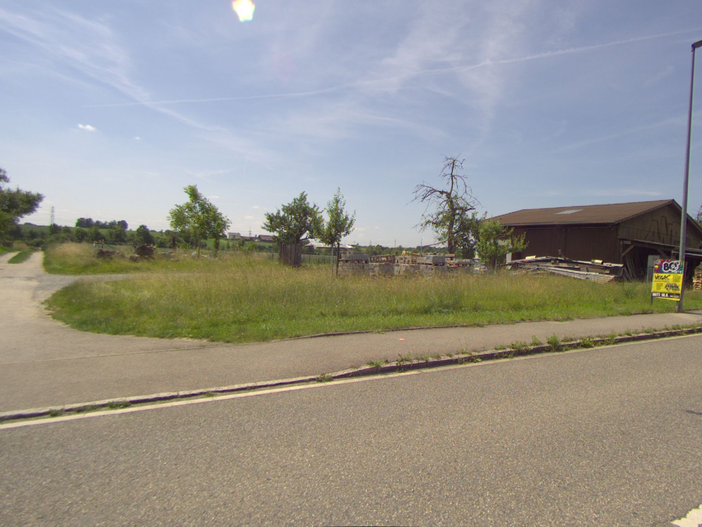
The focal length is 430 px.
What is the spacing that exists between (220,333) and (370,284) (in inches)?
194

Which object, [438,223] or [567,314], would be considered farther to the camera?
[438,223]

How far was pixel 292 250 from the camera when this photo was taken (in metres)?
28.8

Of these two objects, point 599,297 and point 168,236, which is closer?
point 599,297

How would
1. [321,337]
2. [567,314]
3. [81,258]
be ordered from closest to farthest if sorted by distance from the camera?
[321,337] < [567,314] < [81,258]

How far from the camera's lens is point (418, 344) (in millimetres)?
6894

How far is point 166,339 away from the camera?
720 centimetres

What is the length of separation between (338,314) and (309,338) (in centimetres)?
181

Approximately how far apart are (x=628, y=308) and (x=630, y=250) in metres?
24.6

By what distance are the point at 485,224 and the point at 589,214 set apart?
1616cm

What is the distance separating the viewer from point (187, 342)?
669cm

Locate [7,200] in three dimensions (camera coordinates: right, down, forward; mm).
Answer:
(-42335, -7495, 55412)

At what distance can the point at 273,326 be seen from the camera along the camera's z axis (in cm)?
750

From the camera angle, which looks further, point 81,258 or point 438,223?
point 438,223

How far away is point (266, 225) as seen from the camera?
1174 inches

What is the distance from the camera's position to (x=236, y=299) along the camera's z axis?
33.7ft

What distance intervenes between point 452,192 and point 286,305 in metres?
17.6

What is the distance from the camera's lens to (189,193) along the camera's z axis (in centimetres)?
3229

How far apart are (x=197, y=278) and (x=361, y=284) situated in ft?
15.6

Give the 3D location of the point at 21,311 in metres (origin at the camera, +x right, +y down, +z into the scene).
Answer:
(-7.62, 1.07, 10.37)

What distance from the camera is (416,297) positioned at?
399 inches

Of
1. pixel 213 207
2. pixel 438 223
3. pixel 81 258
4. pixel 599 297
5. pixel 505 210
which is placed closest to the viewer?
pixel 599 297

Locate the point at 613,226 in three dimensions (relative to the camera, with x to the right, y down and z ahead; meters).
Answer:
(19.50, -2.65, 31.28)
